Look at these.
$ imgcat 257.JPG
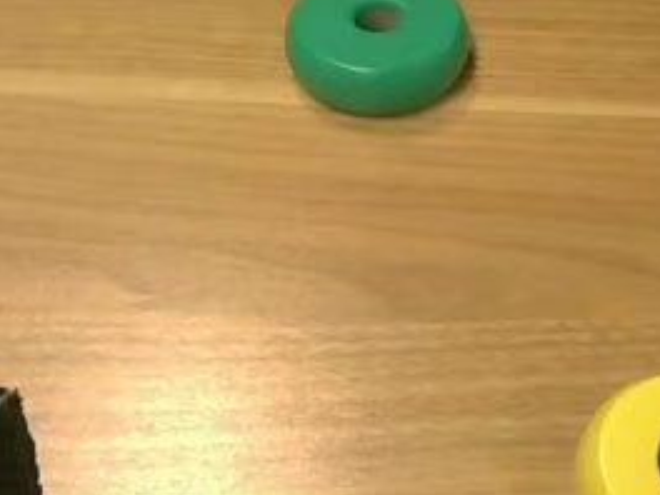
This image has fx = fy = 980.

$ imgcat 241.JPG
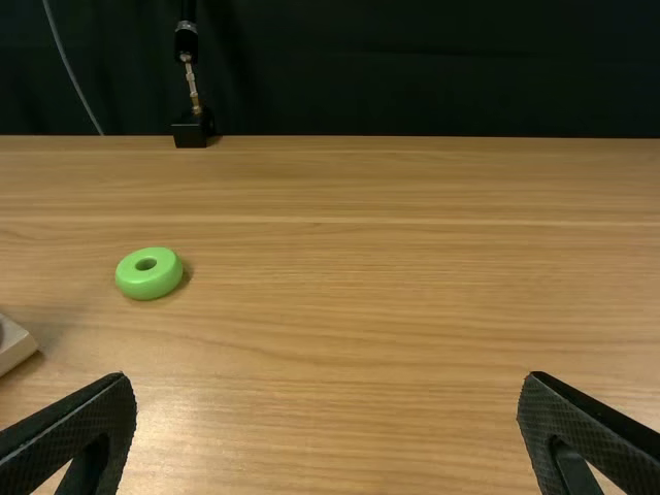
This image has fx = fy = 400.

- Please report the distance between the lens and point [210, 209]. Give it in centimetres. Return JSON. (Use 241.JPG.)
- {"answer_cm": 44.3}
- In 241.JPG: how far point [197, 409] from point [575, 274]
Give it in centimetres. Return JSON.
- {"answer_cm": 32.0}
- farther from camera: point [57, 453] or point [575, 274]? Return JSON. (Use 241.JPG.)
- {"answer": "point [575, 274]"}
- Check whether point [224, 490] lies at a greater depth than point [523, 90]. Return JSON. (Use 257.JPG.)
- {"answer": false}
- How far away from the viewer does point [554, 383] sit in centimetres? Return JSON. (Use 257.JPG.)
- {"answer_cm": 24.2}
